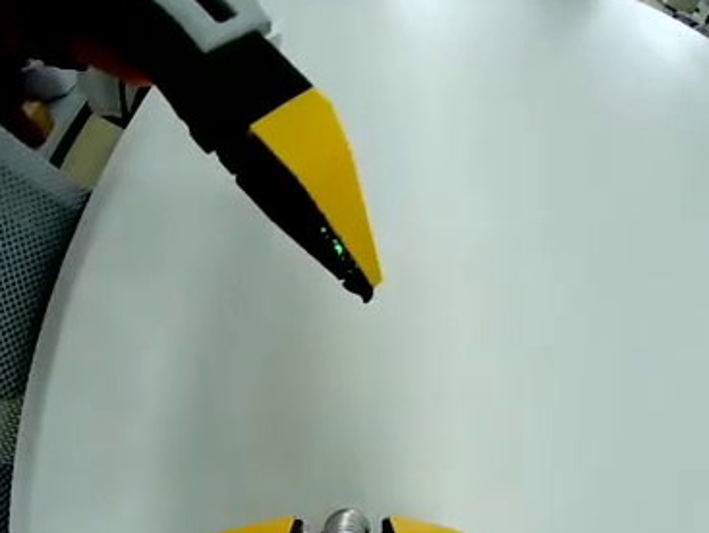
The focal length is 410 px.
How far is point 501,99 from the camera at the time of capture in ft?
0.809

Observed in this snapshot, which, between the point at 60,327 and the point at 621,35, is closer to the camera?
the point at 60,327

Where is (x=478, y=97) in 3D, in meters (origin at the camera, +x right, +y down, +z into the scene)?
(0.081, -0.114, 0.246)

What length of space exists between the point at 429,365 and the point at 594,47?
35.8cm

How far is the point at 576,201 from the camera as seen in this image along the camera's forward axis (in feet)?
0.672

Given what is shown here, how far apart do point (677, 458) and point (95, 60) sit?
29.2 centimetres

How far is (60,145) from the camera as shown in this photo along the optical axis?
1.247 meters

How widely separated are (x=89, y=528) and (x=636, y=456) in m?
0.250

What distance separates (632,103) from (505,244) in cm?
21.6

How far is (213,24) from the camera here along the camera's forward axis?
0.275 feet

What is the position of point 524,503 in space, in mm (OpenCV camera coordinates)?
(69, 91, 132)

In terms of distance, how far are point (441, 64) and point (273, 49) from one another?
215mm

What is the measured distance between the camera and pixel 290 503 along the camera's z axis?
5.30 inches

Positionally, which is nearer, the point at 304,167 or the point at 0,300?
the point at 304,167

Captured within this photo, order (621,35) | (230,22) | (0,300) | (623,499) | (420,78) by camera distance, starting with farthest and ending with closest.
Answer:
(621,35), (420,78), (0,300), (623,499), (230,22)

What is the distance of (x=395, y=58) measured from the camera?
0.267m

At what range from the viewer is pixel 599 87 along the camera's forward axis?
0.267 metres

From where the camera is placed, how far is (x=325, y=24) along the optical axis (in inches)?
11.71

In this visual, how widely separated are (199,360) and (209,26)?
0.131 m

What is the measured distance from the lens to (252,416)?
0.151 m

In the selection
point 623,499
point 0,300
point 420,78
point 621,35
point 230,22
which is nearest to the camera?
point 230,22

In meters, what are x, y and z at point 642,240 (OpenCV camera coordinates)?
(0.165, -0.022, 0.194)

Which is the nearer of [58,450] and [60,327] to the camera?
[58,450]
